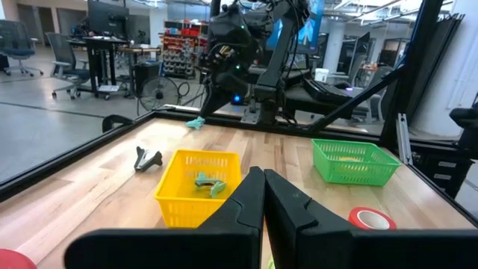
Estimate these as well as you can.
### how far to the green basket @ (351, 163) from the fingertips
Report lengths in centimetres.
42.9 cm

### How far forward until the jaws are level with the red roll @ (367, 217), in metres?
0.210 m

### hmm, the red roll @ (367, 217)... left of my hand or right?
right

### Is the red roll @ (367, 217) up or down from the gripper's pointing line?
down

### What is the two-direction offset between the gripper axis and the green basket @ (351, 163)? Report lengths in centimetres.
right 20.9 cm, down 15.9 cm

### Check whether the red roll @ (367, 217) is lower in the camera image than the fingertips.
yes

